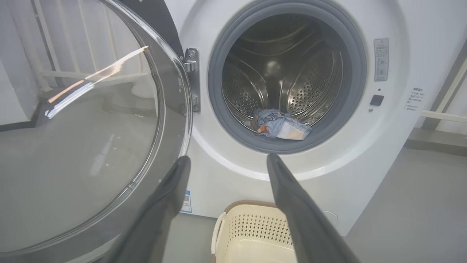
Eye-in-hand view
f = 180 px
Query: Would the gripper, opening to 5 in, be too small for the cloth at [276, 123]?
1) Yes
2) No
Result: 2
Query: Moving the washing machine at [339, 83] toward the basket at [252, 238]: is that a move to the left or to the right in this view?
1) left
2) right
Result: 1
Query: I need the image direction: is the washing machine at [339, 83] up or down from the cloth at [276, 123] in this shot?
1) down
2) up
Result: 2
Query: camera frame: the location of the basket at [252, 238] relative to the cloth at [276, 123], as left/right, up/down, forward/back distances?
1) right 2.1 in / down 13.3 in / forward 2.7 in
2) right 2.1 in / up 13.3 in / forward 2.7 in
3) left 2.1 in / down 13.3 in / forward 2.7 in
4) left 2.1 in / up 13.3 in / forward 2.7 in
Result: 3
